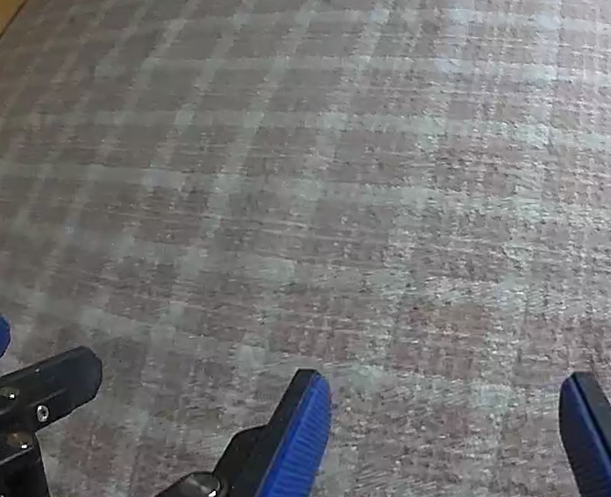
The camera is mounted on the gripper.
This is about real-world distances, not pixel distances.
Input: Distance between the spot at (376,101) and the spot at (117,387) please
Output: 201mm
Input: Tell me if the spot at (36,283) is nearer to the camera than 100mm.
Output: No
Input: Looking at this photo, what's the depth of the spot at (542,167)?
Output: 234mm
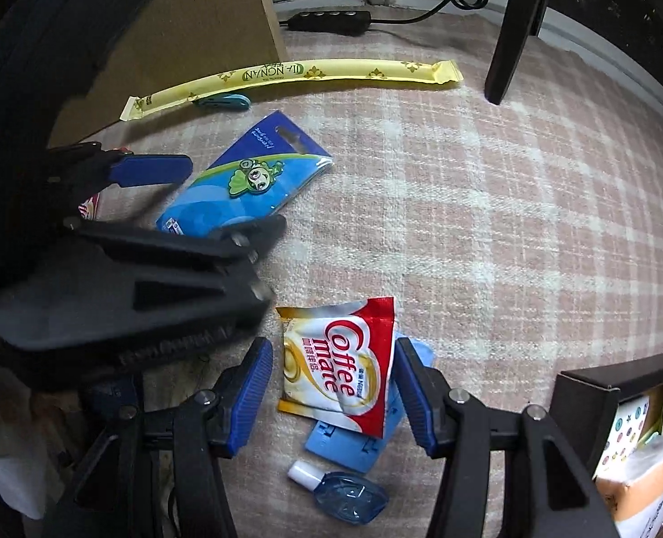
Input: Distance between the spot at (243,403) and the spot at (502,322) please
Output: 131mm
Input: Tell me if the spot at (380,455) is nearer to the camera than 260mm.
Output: Yes
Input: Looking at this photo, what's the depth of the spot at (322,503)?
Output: 105mm
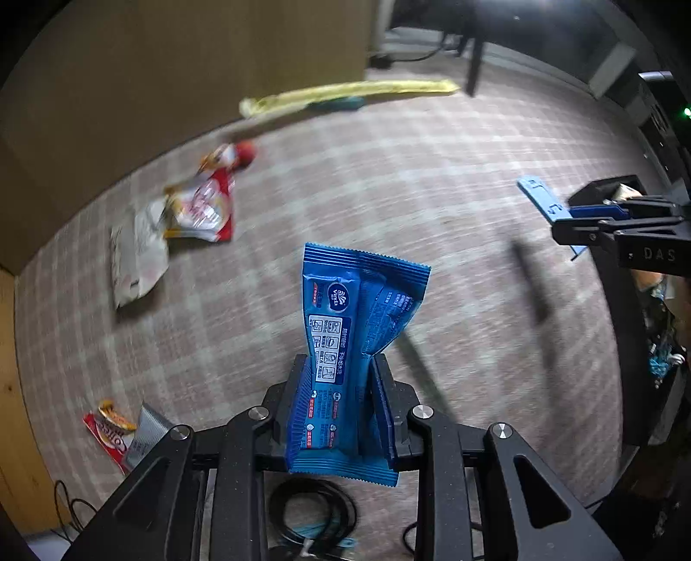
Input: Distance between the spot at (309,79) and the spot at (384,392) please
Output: 341mm
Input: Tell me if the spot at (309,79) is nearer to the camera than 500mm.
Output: Yes
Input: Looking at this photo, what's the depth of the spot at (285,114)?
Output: 241mm
